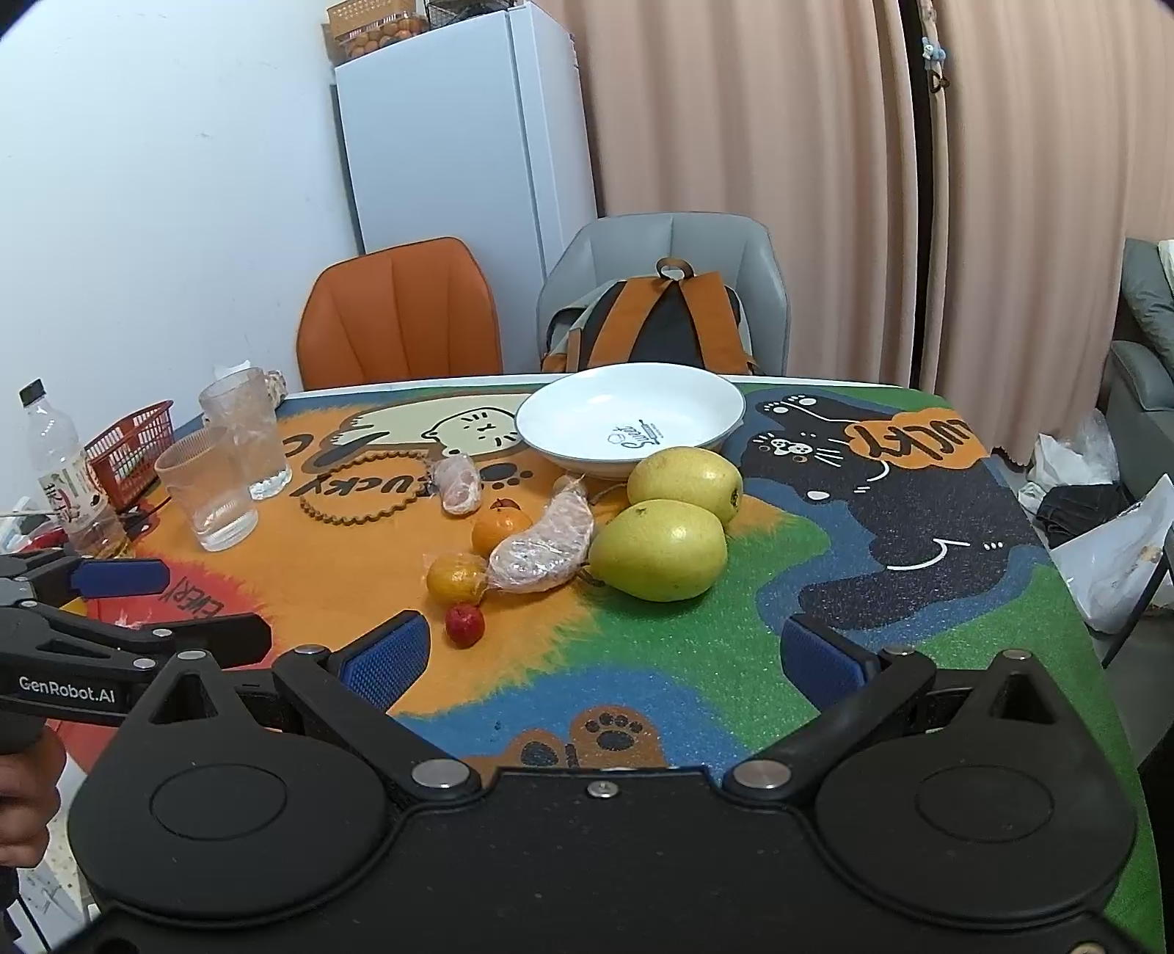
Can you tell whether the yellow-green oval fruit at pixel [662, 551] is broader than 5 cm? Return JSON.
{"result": true}
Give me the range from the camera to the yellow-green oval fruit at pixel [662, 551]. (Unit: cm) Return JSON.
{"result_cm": 31.4}
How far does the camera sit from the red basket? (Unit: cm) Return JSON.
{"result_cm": 58.0}
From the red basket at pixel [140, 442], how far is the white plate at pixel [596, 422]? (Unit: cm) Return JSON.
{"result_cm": 66.4}
